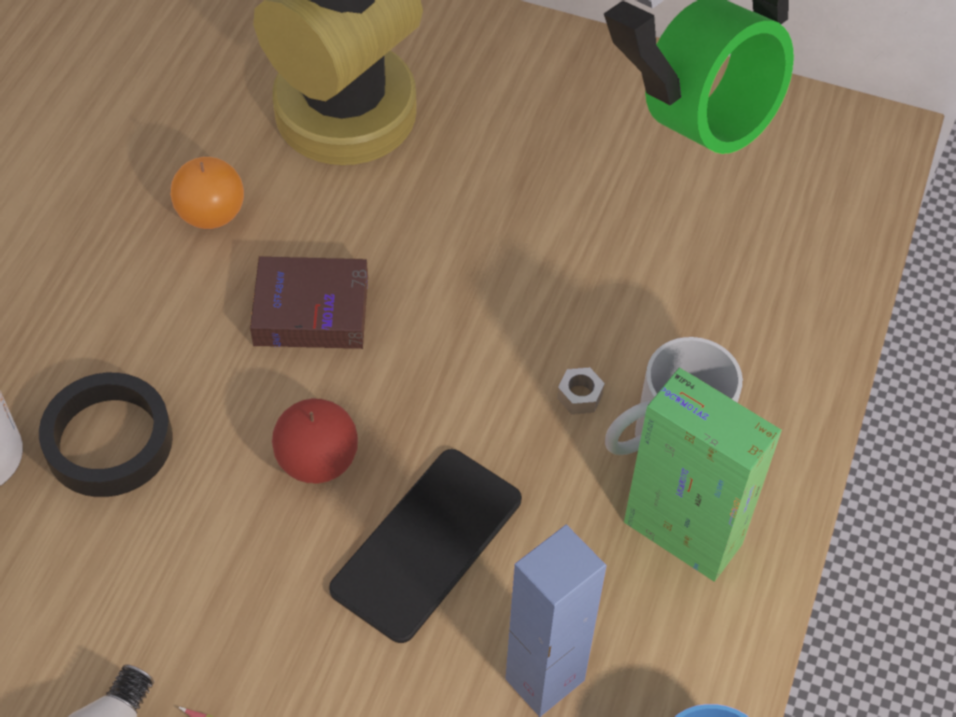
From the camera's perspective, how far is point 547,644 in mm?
1011

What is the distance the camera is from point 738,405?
1.061 m

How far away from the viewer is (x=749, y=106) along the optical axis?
107.9 cm

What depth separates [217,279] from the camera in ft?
4.337

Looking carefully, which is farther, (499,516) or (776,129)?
(776,129)

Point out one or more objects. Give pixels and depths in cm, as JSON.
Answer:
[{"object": "box", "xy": [553, 619], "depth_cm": 97.5}, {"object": "nut", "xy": [582, 380], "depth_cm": 126.2}]

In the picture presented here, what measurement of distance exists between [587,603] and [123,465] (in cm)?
39.5

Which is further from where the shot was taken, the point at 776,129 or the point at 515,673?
the point at 776,129

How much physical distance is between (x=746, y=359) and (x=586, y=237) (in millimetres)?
177

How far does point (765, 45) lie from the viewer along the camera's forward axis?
106.0 centimetres

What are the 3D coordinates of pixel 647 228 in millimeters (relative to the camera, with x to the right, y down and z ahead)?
(146, -112, 1359)

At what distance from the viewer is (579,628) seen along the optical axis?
1029mm

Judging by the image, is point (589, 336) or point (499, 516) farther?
point (589, 336)

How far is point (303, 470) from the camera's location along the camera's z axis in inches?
46.39

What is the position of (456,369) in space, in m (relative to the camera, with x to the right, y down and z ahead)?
(-0.017, 0.009, 1.276)

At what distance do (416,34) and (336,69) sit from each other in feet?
0.729

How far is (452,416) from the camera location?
1251 mm

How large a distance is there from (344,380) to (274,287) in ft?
0.318
